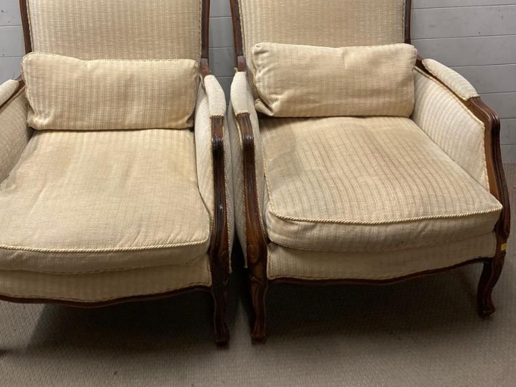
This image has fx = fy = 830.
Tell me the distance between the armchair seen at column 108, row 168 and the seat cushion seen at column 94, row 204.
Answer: 0.2 metres.
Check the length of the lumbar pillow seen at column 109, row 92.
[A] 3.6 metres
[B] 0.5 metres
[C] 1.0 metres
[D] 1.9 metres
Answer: B
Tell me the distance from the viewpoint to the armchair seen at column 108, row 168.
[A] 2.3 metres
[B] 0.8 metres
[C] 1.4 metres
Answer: A
